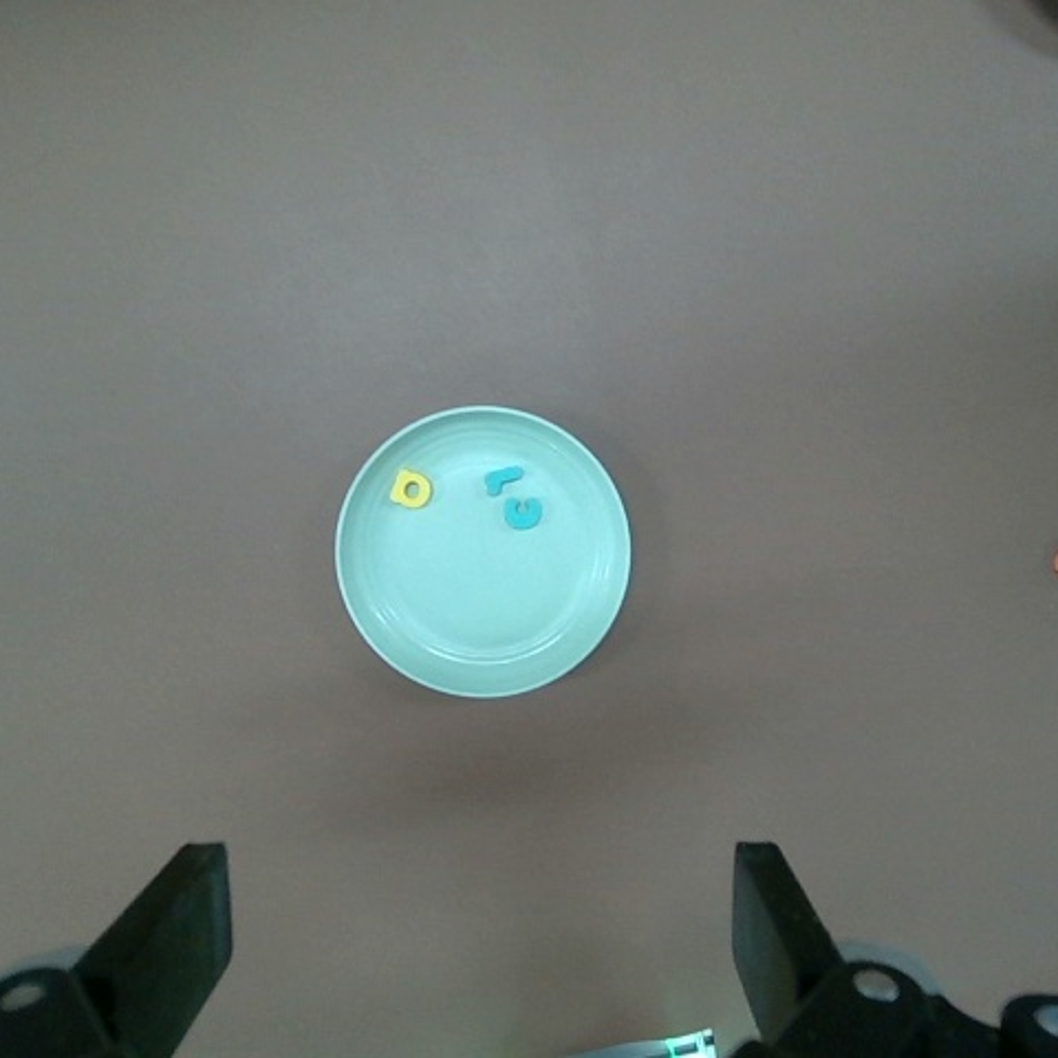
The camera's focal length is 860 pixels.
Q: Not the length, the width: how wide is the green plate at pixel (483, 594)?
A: 19.7 centimeters
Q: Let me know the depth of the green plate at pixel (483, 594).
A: 59.9 centimeters
